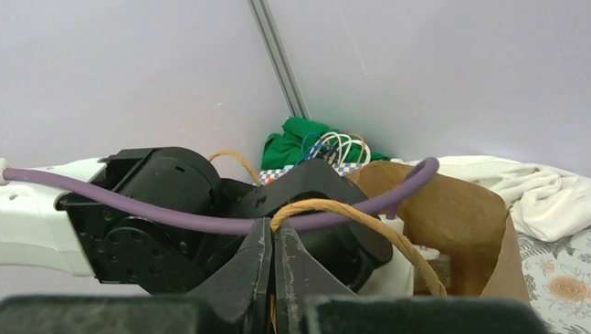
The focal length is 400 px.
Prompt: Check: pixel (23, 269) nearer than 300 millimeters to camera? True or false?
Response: false

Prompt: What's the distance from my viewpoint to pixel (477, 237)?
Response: about 282 millimeters

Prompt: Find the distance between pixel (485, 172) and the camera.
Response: about 685 millimeters

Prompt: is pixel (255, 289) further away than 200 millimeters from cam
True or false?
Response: false

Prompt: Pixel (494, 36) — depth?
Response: about 617 millimeters

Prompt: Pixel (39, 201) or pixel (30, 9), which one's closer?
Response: pixel (39, 201)

